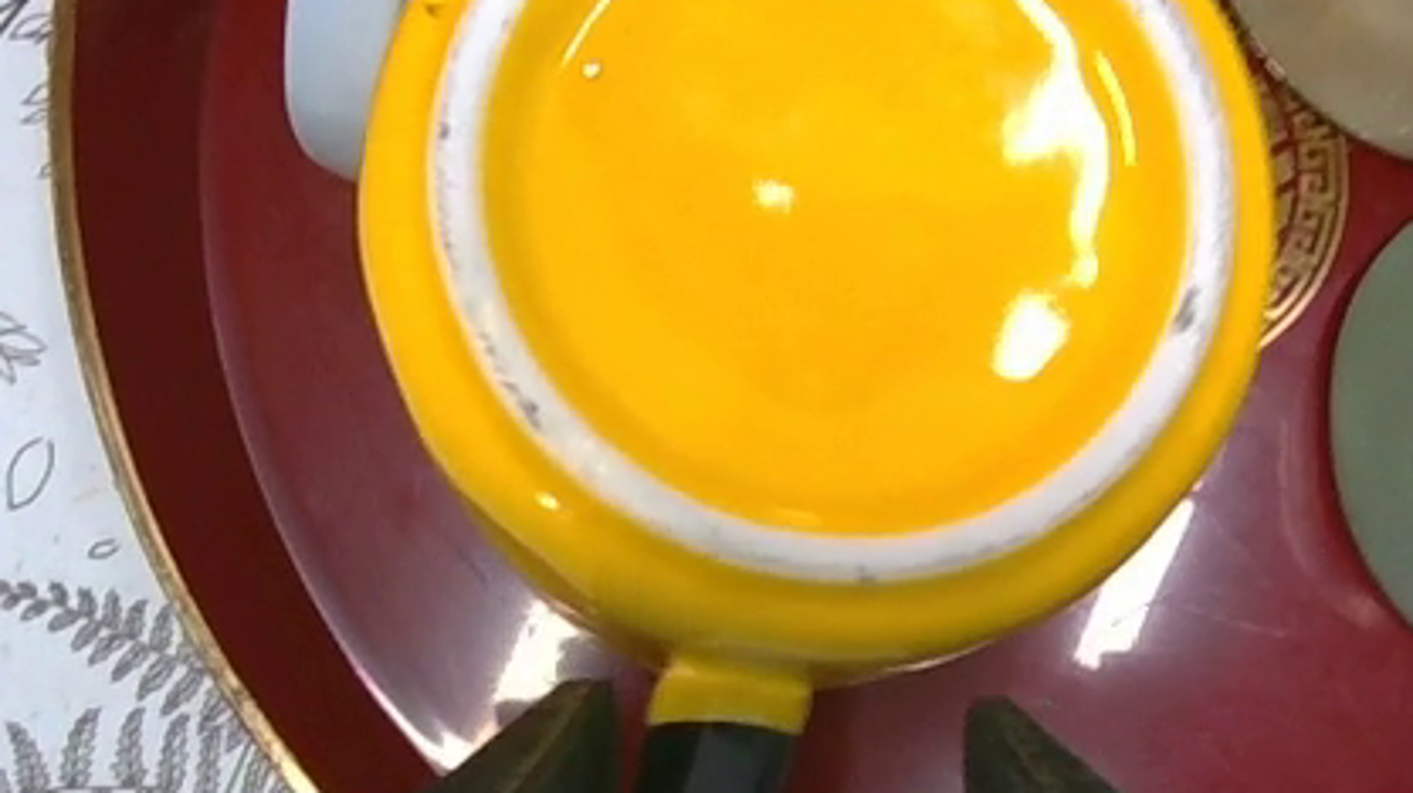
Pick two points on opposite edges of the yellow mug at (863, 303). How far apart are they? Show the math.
Actual size ≈ 7.6 cm
Edge pixels: (442, 461), (1264, 155)
Size in the image = √((1264 − 442)² + (461 − 155)²) = 877 px
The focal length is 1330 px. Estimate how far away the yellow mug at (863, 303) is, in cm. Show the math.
Distance = focal length × actual size ÷ size in the image = 1330 × 7.6 ÷ 877 = 11.5 cm
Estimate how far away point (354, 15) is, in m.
0.147
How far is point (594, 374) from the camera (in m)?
0.109
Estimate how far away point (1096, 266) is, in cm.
11.3
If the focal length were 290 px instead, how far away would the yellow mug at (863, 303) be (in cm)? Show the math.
Distance = focal length × actual size ÷ size in the image = 290 × 7.6 ÷ 877 = 2.5 cm
